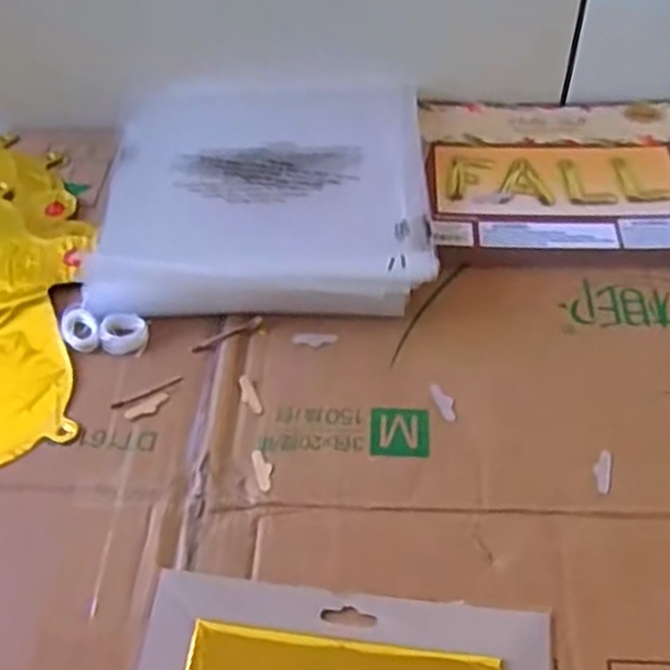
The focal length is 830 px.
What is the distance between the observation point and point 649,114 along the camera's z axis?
25.26 inches

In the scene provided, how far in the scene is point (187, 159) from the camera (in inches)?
24.21

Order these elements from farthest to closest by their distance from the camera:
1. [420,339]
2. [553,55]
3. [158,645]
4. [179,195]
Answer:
[553,55]
[179,195]
[420,339]
[158,645]

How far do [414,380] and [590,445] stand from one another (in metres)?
0.108

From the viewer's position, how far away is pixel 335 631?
39.9 centimetres

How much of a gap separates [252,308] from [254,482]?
12.9cm

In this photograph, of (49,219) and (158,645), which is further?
(49,219)

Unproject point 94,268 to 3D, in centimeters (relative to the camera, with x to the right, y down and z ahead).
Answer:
(-15.6, -4.3, 53.9)

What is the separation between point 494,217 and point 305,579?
0.936 ft

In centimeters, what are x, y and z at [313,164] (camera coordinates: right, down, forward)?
(-1.5, -12.2, 60.0)

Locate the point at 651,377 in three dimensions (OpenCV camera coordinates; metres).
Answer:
(0.189, 0.026, 0.494)

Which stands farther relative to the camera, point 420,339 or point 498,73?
point 498,73

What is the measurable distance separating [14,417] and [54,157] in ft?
0.875

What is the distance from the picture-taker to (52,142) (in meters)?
0.677

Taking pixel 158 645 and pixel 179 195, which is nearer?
pixel 158 645

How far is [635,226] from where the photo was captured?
1.852 feet

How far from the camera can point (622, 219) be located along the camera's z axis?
22.42 inches

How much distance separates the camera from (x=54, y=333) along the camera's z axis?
52.8 cm

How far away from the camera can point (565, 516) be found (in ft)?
1.419

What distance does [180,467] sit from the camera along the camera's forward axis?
46.6 centimetres

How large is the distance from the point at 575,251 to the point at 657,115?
0.161 metres

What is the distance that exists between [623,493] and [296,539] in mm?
176

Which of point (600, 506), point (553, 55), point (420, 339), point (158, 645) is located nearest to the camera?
point (158, 645)
